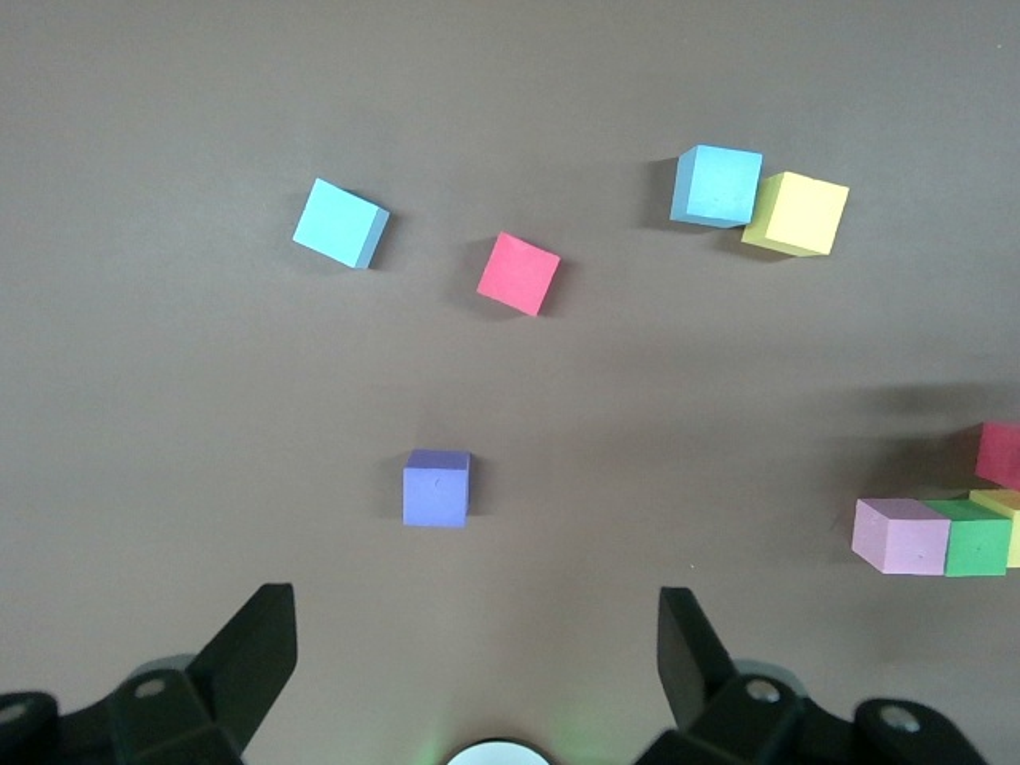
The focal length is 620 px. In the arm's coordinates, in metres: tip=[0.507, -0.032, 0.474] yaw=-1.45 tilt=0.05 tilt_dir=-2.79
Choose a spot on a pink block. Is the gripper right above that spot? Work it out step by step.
Pink block: at (518, 271)
Spot straight below the gripper: (499, 385)
Offset right in the picture ≈ 0.021 m
Offset up in the picture ≈ 0.111 m
Picture right, in the arm's axes = (cos(yaw), sin(yaw)) = (cos(-1.45), sin(-1.45)) = (0.121, -0.993)
Picture up, in the arm's axes = (-sin(yaw), cos(yaw)) = (0.993, 0.121)
Move = offset right × picture right + offset up × picture up = 0.021 × (0.121, -0.993) + 0.111 × (0.993, 0.121) = (0.113, -0.007) m
New position = tip + move = (0.507, -0.032) + (0.113, -0.007) = (0.620, -0.039) m
Distance to move = √(0.113² + (-0.007)²) = 0.113 m
Lined up (within 0.02 m)? 0.113 ≥ 0.02, so no
